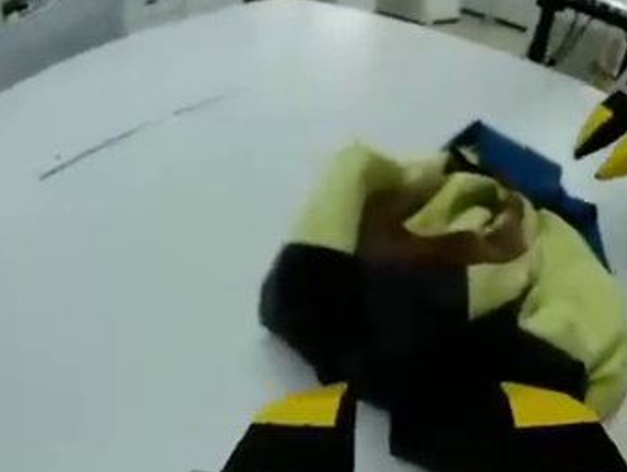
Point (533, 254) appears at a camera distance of 0.182 m.
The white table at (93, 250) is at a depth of 0.274 m.
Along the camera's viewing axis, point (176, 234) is 0.280 m out.
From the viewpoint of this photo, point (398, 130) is 0.376 m away.
